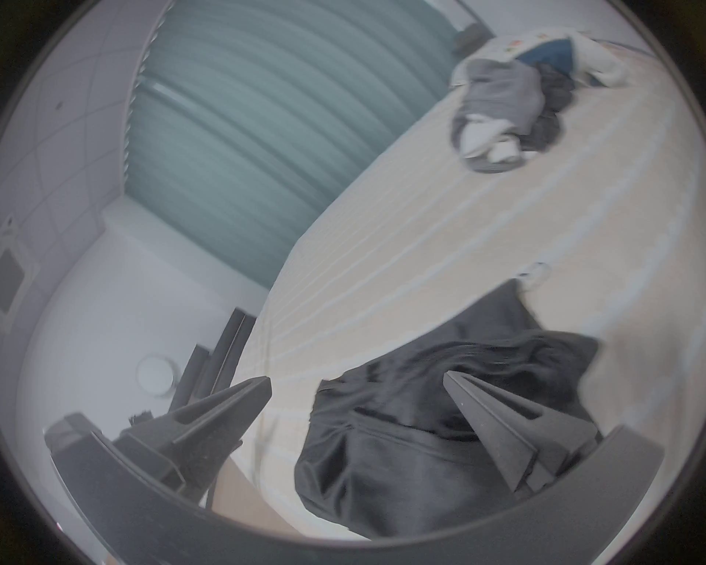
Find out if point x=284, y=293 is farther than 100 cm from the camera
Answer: No.
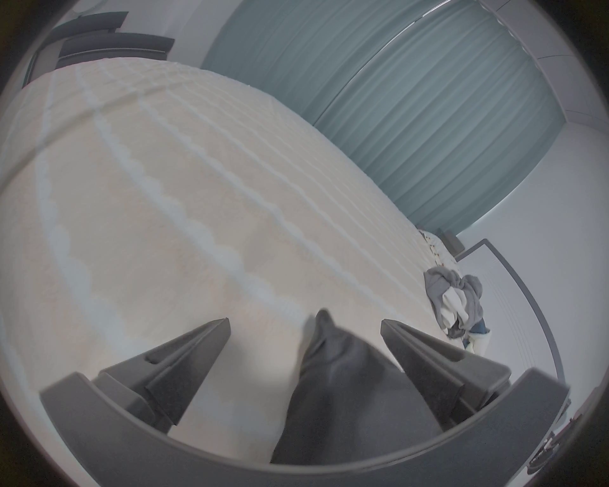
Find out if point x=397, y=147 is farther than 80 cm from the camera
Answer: Yes.
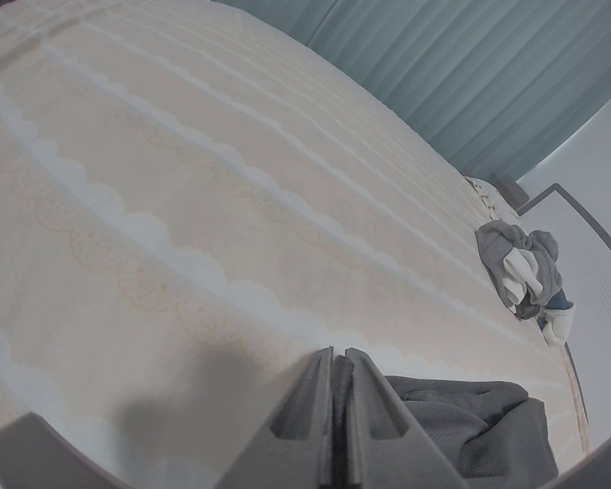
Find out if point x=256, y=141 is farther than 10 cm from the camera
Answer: Yes.
